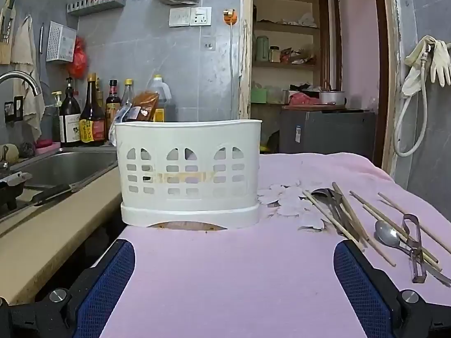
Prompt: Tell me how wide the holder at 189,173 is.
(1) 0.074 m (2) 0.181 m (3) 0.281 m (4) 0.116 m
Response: 4

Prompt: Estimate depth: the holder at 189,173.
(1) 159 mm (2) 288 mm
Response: 2

